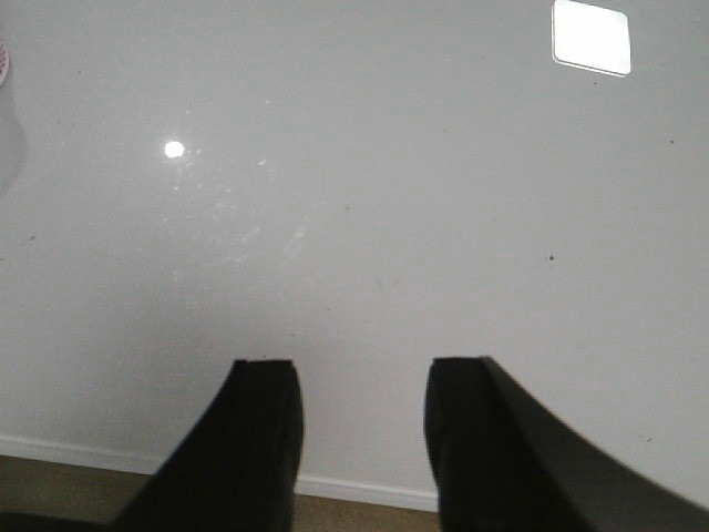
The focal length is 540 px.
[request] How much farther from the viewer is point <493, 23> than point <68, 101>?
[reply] approx. 9.0 cm
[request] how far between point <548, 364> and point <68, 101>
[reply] approx. 37.4 cm
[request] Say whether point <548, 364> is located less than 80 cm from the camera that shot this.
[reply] yes
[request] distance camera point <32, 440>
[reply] approx. 30.1 cm
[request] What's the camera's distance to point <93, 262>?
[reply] approx. 34.3 cm
